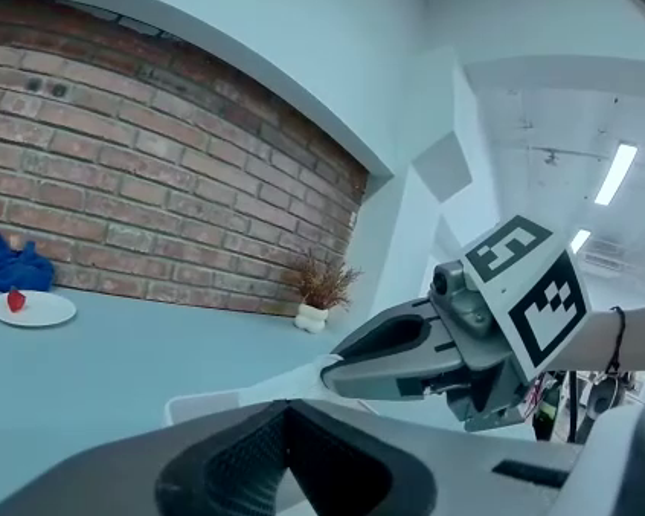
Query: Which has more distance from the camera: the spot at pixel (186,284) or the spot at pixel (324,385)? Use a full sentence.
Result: Given the spot at pixel (324,385) and the spot at pixel (186,284), the farther one from the lens is the spot at pixel (186,284).
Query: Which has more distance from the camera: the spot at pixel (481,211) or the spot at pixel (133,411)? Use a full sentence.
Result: Given the spot at pixel (133,411) and the spot at pixel (481,211), the farther one from the lens is the spot at pixel (481,211).
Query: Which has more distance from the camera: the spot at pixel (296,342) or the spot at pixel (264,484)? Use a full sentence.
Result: Given the spot at pixel (264,484) and the spot at pixel (296,342), the farther one from the lens is the spot at pixel (296,342).
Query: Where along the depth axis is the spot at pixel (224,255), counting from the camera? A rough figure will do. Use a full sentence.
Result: From where the picture was taken, the spot at pixel (224,255) is about 623 millimeters away.
